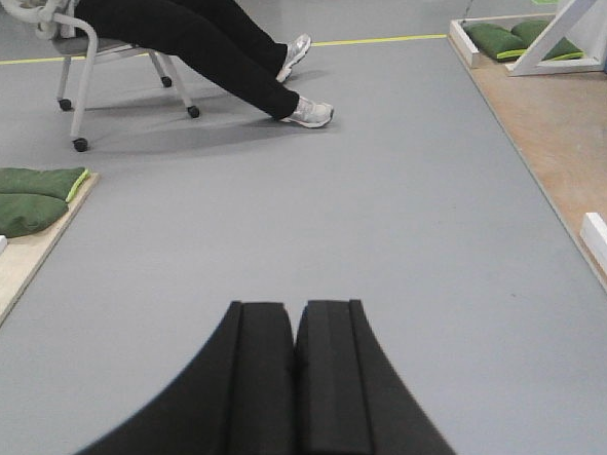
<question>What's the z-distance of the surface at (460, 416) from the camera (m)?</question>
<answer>Around 1.048m.</answer>
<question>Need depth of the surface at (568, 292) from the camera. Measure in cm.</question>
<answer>Around 129.0cm.</answer>
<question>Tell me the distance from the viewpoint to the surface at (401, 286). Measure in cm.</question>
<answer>Around 134.6cm.</answer>
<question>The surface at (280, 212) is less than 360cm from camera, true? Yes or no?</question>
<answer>Yes.</answer>
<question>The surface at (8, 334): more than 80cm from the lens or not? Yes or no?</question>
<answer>Yes.</answer>
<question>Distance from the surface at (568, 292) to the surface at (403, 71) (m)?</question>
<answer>Around 1.549m.</answer>
